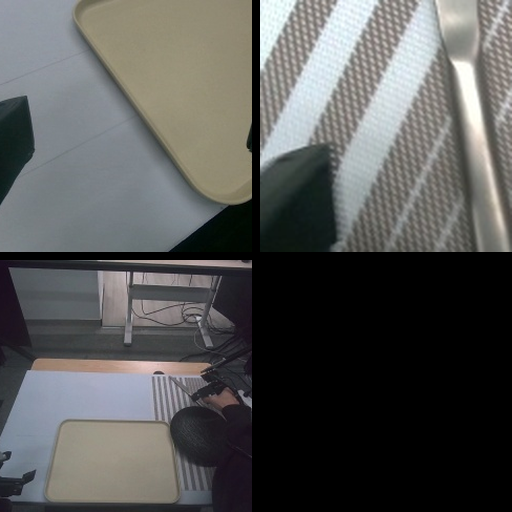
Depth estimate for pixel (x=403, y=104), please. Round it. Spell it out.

thirteen centimetres

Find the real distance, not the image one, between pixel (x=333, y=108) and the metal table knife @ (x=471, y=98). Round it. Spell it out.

four centimetres

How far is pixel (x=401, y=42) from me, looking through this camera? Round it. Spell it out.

thirteen centimetres

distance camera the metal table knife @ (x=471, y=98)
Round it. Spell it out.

thirteen centimetres

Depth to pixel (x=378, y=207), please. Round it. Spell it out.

thirteen centimetres

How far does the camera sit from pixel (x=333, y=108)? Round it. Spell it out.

fourteen centimetres

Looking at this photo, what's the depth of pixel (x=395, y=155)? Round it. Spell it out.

thirteen centimetres

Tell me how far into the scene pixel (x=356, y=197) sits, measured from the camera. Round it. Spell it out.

thirteen centimetres

